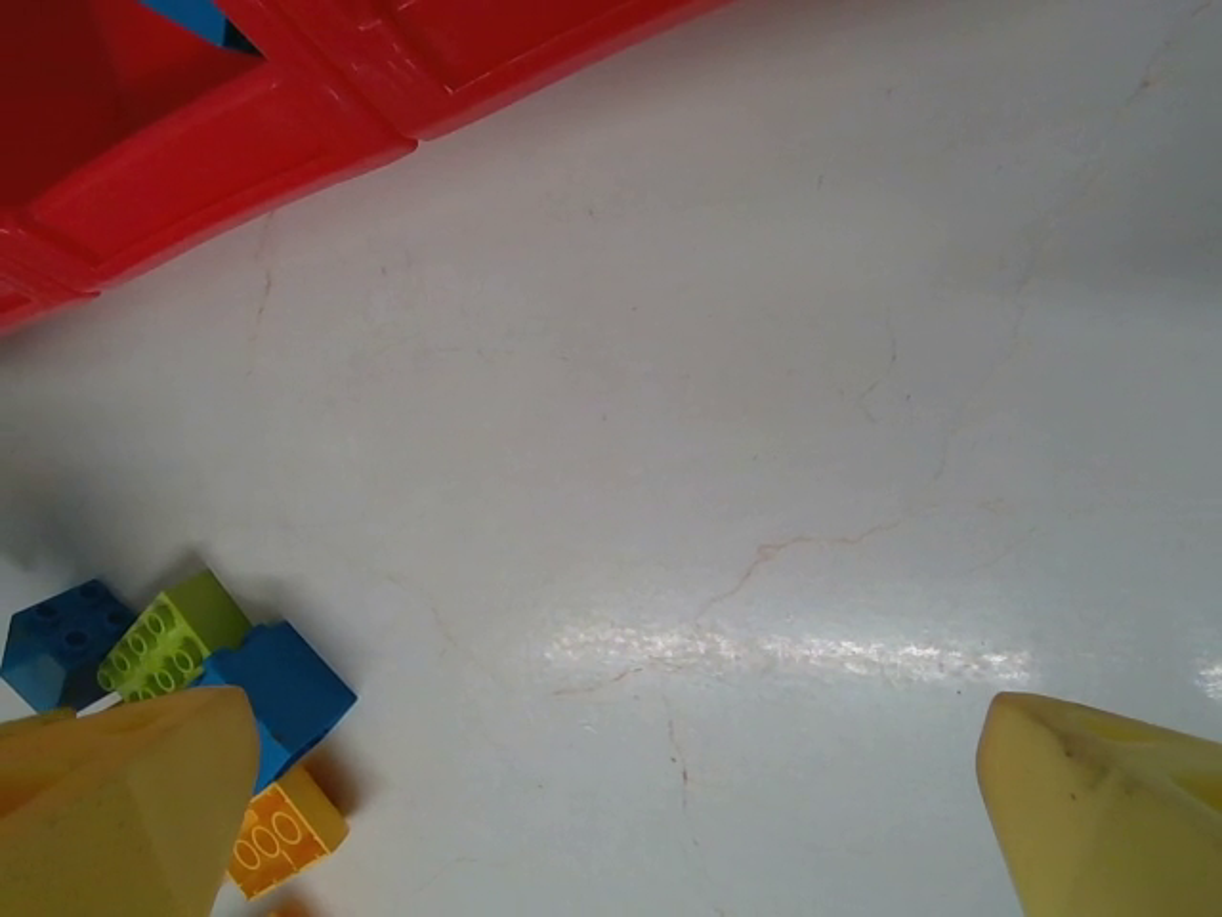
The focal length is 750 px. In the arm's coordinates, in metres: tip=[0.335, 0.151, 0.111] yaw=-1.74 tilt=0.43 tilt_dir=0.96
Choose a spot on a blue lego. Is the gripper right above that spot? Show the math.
Blue lego: at (298, 698)
Where the gripper would land: (771, 493)
Offset right in the image ≈ -0.146 m
Offset up in the image ≈ -0.088 m
Image right, in the arm's axes = (cos(yaw), sin(yaw)) = (cos(-1.74), sin(-1.74)) = (-0.168, -0.986)
Image up, in the arm's axes = (-sin(yaw), cos(yaw)) = (0.986, -0.168)
Move = offset right × image right + offset up × image up = -0.146 × (-0.168, -0.986) + (-0.088) × (0.986, -0.168) = (-0.062, 0.159) m
Goal = tip + move = (0.335, 0.151) + (-0.062, 0.159) = (0.273, 0.310) m
Length of the move = √((-0.062)² + 0.159²) = 0.171 m
Lined up (within 0.02 m)? 0.171 ≥ 0.02, so no
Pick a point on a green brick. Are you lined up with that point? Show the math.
Green brick: at (193, 621)
Where the gripper would land: (771, 493)
Offset right in the image ≈ -0.189 m
Offset up in the image ≈ -0.068 m
Image right, in the arm's axes = (cos(yaw), sin(yaw)) = (cos(-1.74), sin(-1.74)) = (-0.168, -0.986)
Image up, in the arm's axes = (-sin(yaw), cos(yaw)) = (0.986, -0.168)
Move = offset right × image right + offset up × image up = -0.189 × (-0.168, -0.986) + (-0.068) × (0.986, -0.168) = (-0.035, 0.198) m
Goal = tip + move = (0.335, 0.151) + (-0.035, 0.198) = (0.300, 0.349) m
Length of the move = √((-0.035)² + 0.198²) = 0.201 m
Lined up (within 0.02 m)? 0.201 ≥ 0.02, so no
